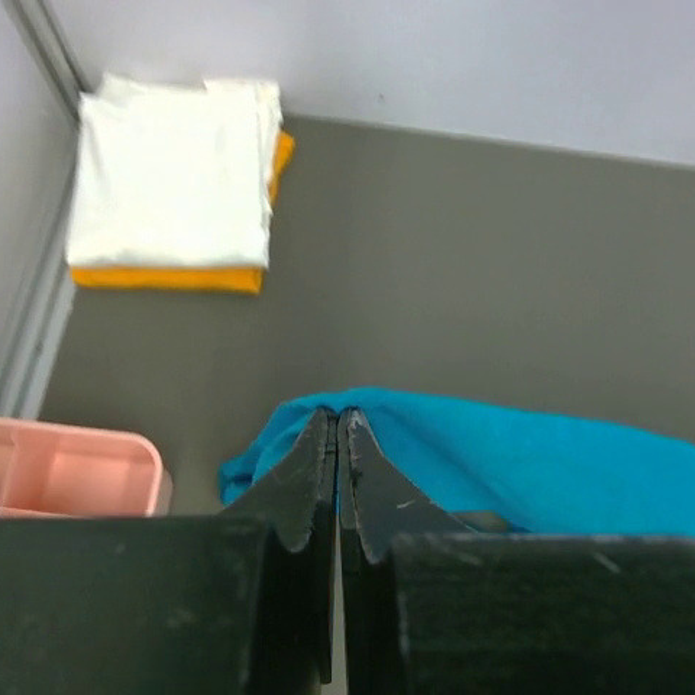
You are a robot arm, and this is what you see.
If the camera turned toward the yellow-orange shirt at pixel [168, 275] and badly overshot, from which edge of the view would the yellow-orange shirt at pixel [168, 275] leave, left or right?
Answer: right
Which way does the yellow-orange shirt at pixel [168, 275] travel if it's shoved outward, away from the photo's middle, right or left?
Answer: left
